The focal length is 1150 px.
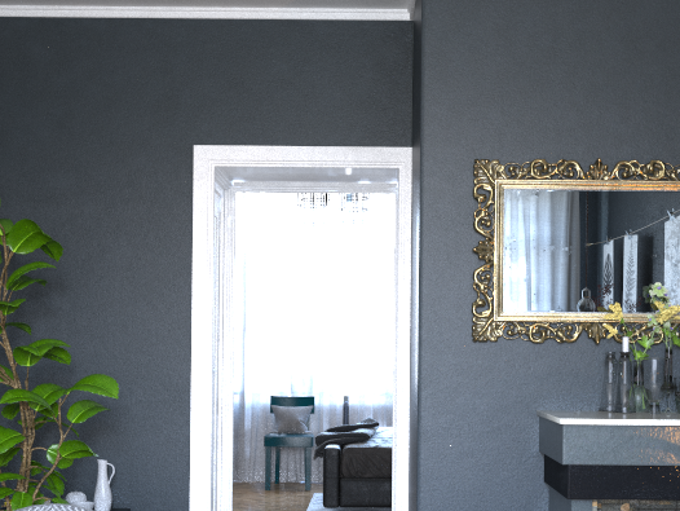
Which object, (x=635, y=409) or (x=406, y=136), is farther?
(x=406, y=136)

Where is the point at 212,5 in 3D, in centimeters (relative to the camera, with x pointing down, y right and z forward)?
(-129, -66, 610)

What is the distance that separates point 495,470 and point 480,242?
96 cm

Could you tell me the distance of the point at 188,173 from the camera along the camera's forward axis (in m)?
6.08

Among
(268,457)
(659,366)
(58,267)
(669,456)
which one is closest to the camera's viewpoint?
(669,456)

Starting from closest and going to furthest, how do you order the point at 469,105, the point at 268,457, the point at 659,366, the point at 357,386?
1. the point at 659,366
2. the point at 469,105
3. the point at 268,457
4. the point at 357,386

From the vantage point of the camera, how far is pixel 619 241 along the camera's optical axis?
15.8ft

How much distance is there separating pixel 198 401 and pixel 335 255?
4.73 meters

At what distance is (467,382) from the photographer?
4.82 m

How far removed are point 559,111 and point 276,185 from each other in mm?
2470

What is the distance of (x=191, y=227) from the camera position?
606 cm

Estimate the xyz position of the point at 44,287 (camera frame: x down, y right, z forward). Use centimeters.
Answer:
(17, -155, 605)

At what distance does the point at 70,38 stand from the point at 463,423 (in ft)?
9.82

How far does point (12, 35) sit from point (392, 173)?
7.14 ft

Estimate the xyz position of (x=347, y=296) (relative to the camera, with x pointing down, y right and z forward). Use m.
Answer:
(0.40, 0.07, 10.99)

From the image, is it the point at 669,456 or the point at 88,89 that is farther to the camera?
the point at 88,89

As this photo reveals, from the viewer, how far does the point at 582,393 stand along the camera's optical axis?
15.8 feet

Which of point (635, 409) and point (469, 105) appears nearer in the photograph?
point (635, 409)

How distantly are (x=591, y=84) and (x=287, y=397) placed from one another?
606 cm

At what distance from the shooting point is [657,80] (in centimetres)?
491

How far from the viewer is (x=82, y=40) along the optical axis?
242 inches

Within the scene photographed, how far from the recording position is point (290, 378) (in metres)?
10.5

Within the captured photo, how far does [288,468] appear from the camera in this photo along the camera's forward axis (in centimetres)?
1045
